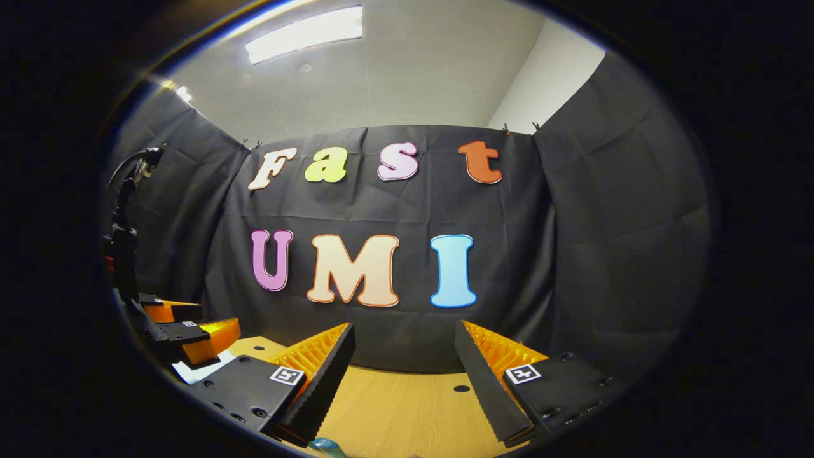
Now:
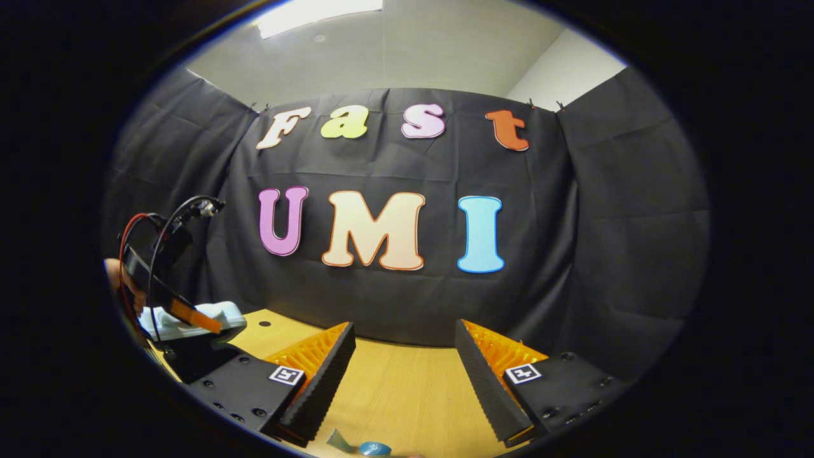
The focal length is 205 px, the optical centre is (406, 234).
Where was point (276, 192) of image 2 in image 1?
[266, 233]
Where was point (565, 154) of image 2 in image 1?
[540, 179]
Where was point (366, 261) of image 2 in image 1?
[346, 298]
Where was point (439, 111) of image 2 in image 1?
[412, 149]
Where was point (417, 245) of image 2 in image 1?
[392, 283]
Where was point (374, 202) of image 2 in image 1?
[352, 245]
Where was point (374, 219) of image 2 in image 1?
[352, 260]
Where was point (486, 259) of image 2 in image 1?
[458, 294]
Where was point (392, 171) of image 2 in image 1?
[369, 214]
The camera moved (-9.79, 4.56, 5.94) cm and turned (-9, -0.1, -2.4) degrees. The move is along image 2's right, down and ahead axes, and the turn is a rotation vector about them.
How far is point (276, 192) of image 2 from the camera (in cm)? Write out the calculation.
In image 1: (266, 233)
Lens distortion: too large to triangulate
Estimated depth ~ 75.2 cm
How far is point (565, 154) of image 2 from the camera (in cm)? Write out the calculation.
In image 1: (540, 179)
Lens distortion: too large to triangulate
Estimated depth ~ 70.6 cm
